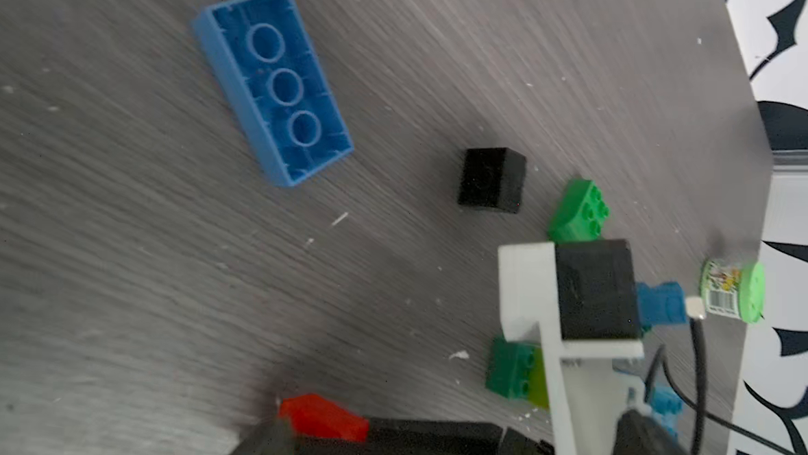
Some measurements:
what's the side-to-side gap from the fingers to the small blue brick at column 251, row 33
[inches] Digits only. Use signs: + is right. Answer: -2.7
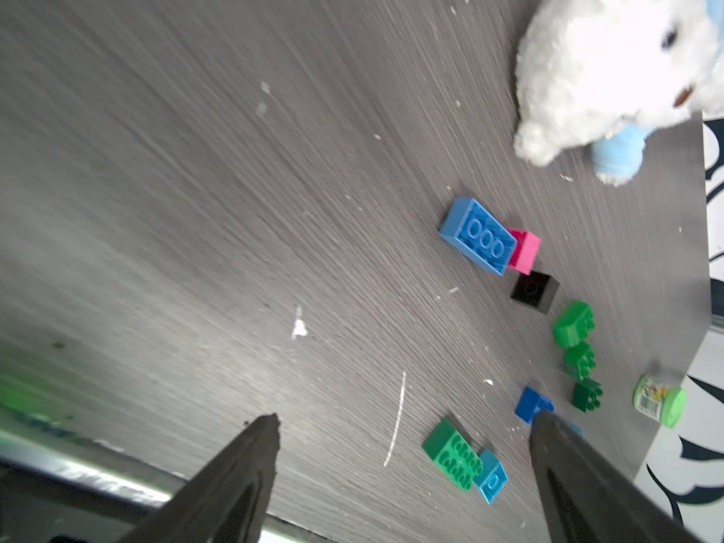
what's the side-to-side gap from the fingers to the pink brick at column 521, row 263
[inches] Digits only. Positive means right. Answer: 4.0
